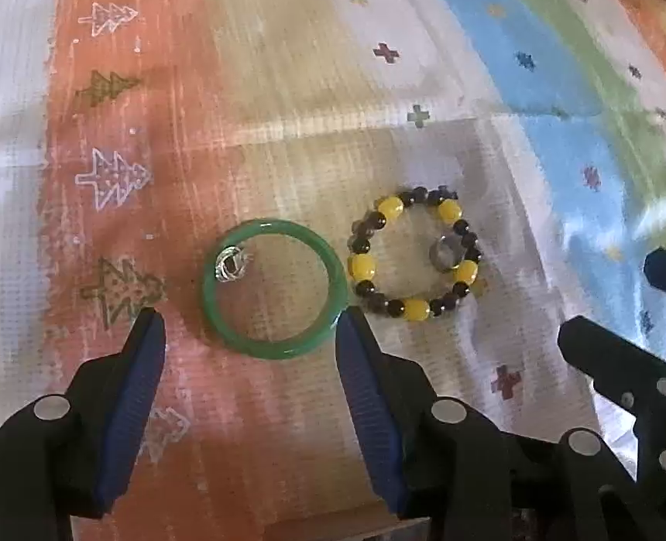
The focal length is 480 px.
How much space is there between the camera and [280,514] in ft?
0.678

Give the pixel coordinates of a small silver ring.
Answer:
[232,265]

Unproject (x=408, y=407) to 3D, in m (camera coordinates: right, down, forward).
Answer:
(0.015, 0.027, 0.091)

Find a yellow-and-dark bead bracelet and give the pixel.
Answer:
[414,252]

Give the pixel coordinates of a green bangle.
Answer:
(276,288)

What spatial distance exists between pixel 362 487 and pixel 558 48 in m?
0.405

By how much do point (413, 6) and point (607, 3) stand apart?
34.2 centimetres

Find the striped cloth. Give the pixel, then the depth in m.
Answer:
(8, 127), 0.226 m

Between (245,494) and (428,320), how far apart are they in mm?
130

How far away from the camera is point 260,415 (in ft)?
0.724

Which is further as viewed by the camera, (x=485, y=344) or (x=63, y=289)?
(x=485, y=344)

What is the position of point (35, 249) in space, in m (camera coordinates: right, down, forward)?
(-0.152, -0.007, 0.211)

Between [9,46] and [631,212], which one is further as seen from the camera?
[631,212]

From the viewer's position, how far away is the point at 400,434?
8.4 centimetres

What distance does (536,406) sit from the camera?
25.3cm

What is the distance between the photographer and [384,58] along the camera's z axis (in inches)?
12.29

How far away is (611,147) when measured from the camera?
1.155 feet

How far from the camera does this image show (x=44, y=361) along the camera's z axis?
19.4cm

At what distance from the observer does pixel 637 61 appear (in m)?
0.432

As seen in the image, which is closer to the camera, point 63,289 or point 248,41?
point 63,289

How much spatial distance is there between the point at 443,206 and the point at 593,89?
0.241 m
